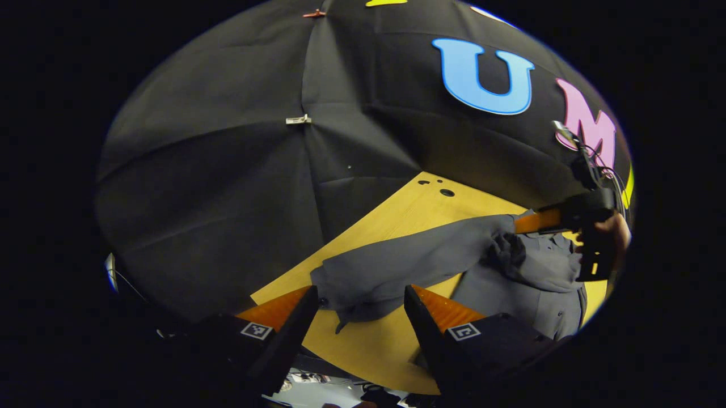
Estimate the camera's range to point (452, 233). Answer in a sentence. Point (452, 233) lies at roughly 383 mm from the camera.
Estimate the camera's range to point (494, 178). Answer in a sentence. Point (494, 178) lies at roughly 533 mm from the camera.
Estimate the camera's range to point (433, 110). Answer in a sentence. Point (433, 110) lies at roughly 496 mm from the camera.
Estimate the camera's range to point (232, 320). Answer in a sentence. Point (232, 320) lies at roughly 64 mm from the camera.
